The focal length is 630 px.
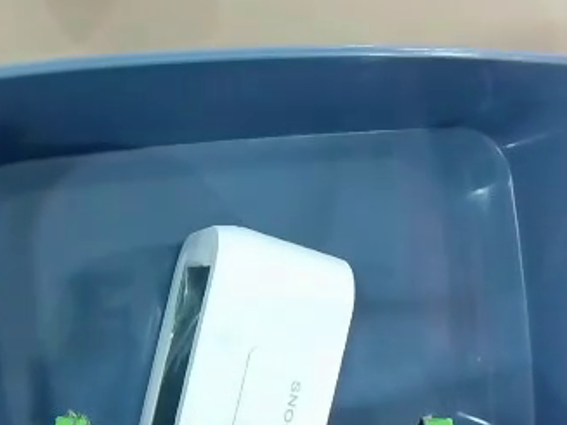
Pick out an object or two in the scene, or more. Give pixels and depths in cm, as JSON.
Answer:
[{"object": "binned clock", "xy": [236, 424], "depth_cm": 17.9}]

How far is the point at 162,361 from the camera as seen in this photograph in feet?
0.74

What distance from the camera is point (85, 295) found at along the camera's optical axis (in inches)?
9.52

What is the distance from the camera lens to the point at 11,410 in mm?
227

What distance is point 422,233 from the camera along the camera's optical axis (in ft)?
0.95

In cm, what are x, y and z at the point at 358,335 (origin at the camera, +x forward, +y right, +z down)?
(27.5, 3.4, 5.4)

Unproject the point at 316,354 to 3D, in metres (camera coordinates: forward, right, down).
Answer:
(0.189, 0.010, 0.043)

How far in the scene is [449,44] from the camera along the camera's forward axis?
0.32 meters

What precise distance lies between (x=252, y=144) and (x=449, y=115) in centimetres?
9.0

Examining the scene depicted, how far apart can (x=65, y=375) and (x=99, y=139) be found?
9.5cm

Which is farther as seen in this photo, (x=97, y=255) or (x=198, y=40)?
(x=198, y=40)

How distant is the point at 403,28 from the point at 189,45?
0.11m

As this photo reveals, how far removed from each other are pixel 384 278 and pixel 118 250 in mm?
118

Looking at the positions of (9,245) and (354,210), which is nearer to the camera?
(9,245)

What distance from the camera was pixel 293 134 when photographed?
27.2cm

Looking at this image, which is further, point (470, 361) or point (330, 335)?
point (470, 361)

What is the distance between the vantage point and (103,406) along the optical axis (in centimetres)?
23.9

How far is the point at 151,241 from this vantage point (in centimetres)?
25.2
